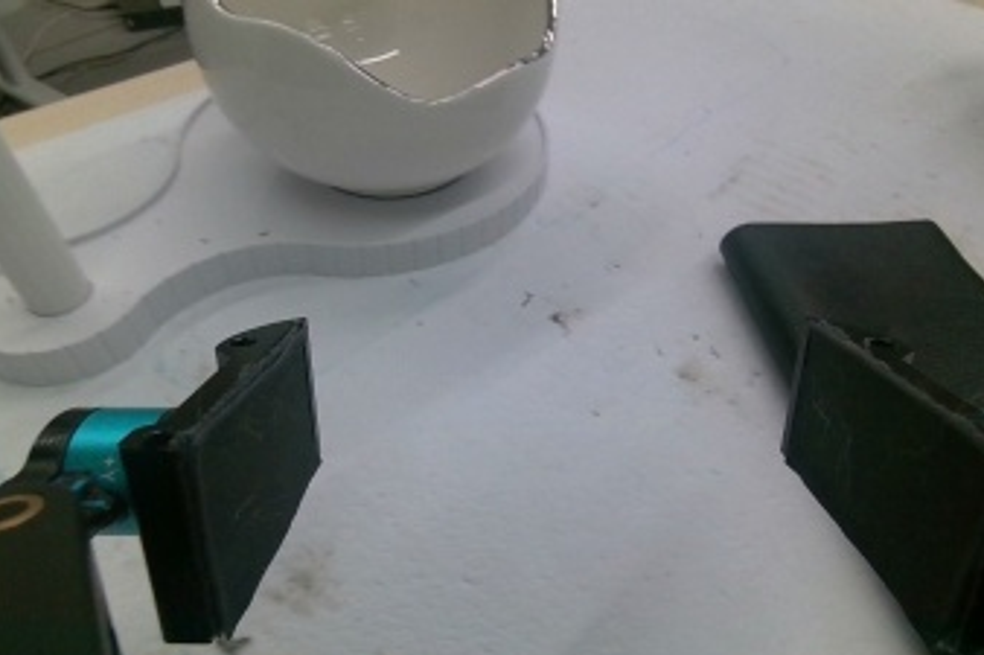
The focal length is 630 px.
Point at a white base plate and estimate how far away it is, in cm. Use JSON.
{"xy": [243, 225], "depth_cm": 24.4}
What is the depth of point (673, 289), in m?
0.252
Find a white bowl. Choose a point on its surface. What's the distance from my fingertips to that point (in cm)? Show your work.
Where the fingertips would meet: at (549, 391), depth ≈ 11.4 cm
White bowl: at (379, 91), depth ≈ 19.9 cm
Forward = object depth - fingertip depth = 19.9 - 11.4 = 8.5 cm
Right of the fingertips ≈ -4.6 cm
Down from the fingertips ≈ -8.9 cm
Distance = √(forward² + right² + down²) = √(8.5² + (-4.6)² + (-8.9)²) = 13.1 cm
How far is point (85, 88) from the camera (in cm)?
155.6
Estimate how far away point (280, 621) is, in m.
0.162
